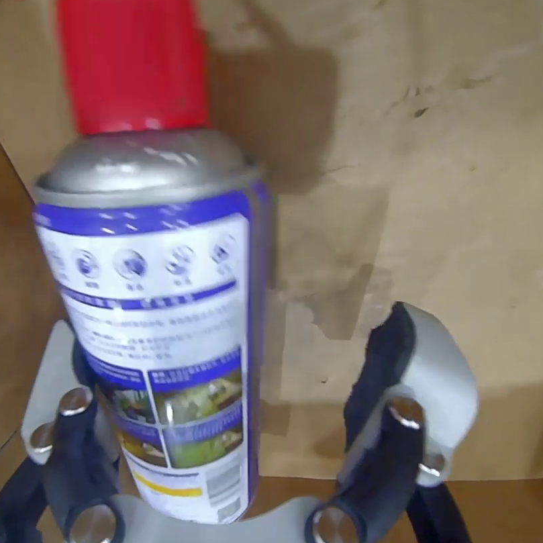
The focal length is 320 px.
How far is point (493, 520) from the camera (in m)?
0.158
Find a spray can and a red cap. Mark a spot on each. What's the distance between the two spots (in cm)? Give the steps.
Spray can: pixel (151, 215), depth ≈ 6.3 cm
Red cap: pixel (130, 35), depth ≈ 5.9 cm
Offset in the image plane ≈ 3.5 cm
Depth offset = 6.3 - 5.9 = 0.4 cm
Total distance = sqrt(offset in the image plane^2 + depth offset^2) = sqrt(3.5^2 + 0.4^2) = 3.5 cm
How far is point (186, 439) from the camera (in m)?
0.095
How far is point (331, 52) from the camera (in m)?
0.091
